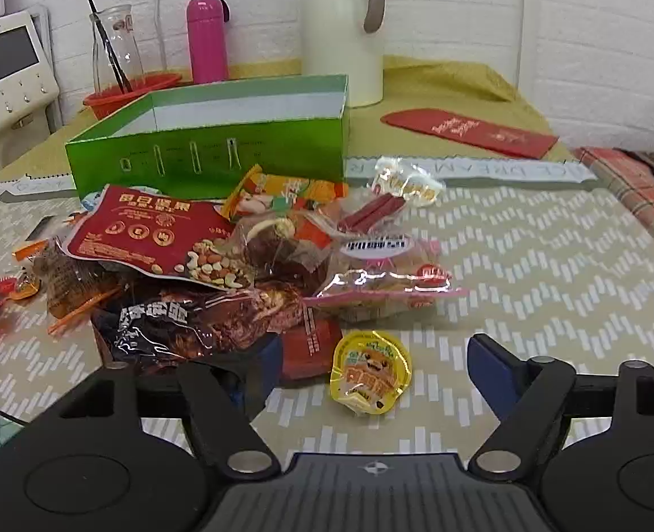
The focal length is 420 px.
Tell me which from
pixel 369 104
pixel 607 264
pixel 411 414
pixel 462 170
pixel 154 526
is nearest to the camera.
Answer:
pixel 154 526

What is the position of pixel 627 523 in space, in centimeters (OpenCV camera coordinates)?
(3.7, 3.4, 3.6)

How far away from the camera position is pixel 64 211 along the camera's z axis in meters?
0.389

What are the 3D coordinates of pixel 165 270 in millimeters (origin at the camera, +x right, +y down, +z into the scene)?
(-103, 4, 257)

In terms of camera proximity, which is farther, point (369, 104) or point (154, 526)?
point (369, 104)

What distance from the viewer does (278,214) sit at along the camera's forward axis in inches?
10.95

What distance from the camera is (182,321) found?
0.224m

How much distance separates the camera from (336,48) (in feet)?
1.865

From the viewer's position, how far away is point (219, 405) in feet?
0.251

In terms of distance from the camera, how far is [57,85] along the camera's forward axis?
731 mm

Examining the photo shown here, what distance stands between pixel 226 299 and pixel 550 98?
2.357 ft

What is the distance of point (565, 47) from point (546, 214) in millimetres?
523

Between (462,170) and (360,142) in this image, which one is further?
(360,142)

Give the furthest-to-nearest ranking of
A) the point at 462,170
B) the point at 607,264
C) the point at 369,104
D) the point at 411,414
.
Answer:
the point at 369,104
the point at 462,170
the point at 607,264
the point at 411,414

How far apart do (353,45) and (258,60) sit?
0.221 meters

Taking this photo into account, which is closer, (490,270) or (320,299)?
(320,299)

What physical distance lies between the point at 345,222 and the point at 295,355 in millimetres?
119

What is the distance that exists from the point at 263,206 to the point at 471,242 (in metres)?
0.154

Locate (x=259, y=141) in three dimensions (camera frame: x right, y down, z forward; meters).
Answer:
(-0.058, -0.102, 0.342)

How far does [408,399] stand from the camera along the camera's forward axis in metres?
0.193

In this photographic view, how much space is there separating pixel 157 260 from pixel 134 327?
2.34 inches

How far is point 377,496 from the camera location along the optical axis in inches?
2.04

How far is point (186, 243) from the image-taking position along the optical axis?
0.276m
